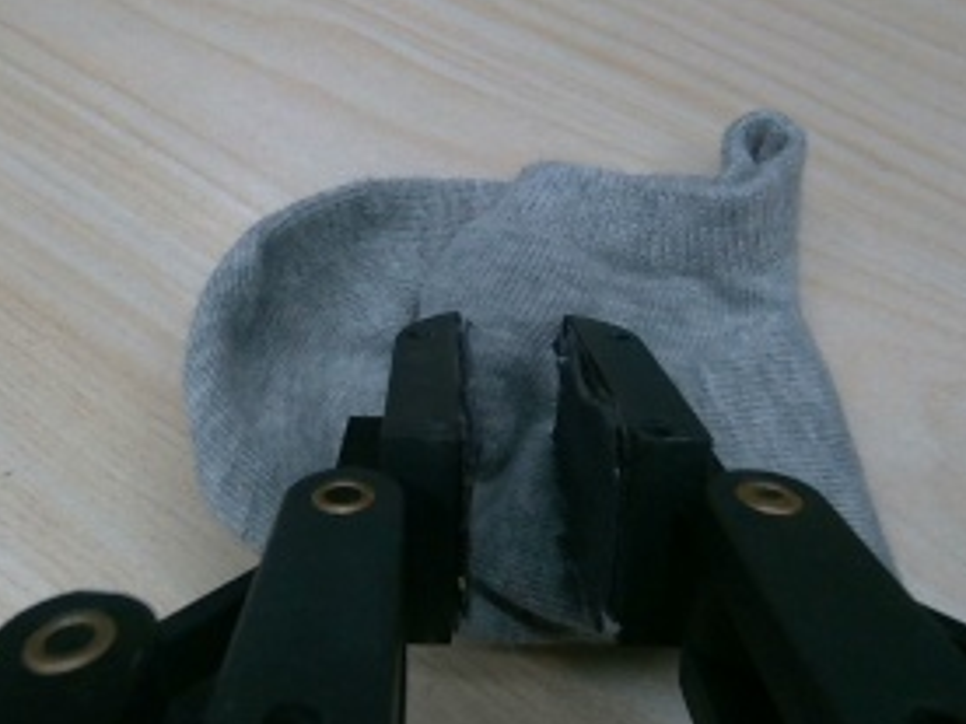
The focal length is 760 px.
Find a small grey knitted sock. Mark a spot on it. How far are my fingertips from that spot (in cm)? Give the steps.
Where the fingertips would meet: at (503, 376), depth ≈ 11.2 cm
Small grey knitted sock: at (649, 253), depth ≈ 10.0 cm
Forward = object depth − fingertip depth = 10.0 − 11.2 = -1.2 cm
Right of the fingertips ≈ 1.8 cm
Down from the fingertips ≈ -1.7 cm
Total distance = √(forward² + right² + down²) = √((-1.2)² + 1.8² + (-1.7)²) = 2.8 cm
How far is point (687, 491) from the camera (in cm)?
6.8
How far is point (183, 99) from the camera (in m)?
0.15
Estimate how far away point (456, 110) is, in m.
0.15
